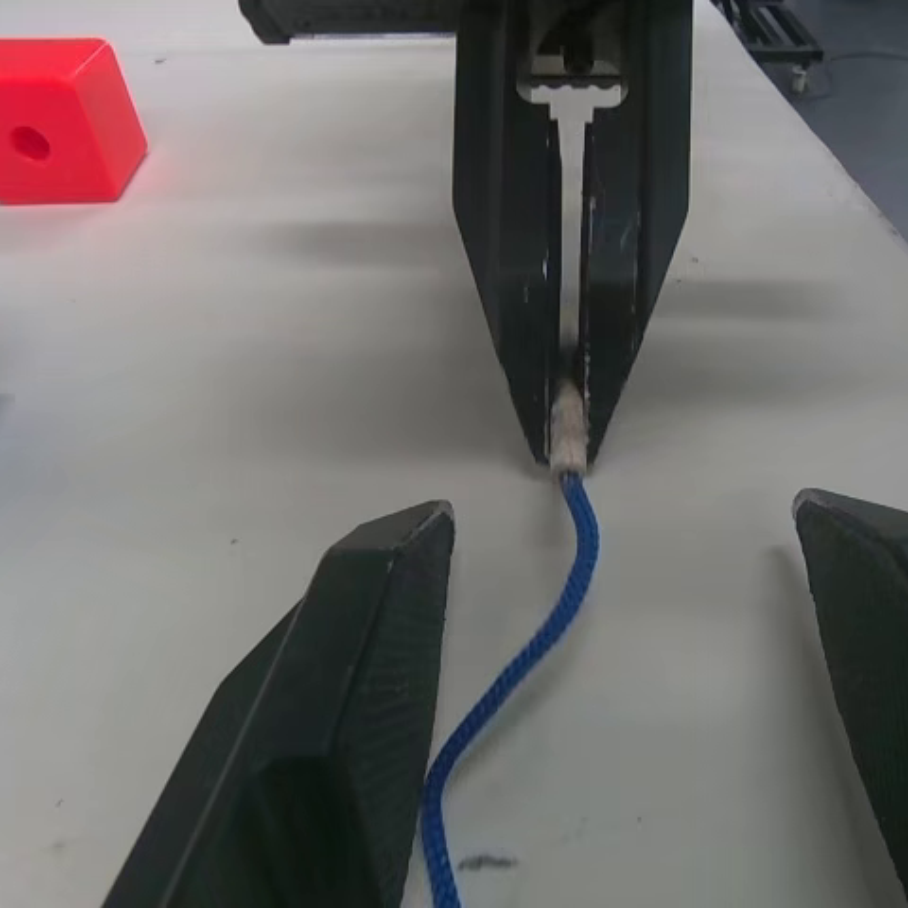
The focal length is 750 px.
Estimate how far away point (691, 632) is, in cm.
9.9
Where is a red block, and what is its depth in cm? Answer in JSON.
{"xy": [50, 127], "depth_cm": 16.6}
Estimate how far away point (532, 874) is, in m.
0.079
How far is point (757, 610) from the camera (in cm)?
10.2
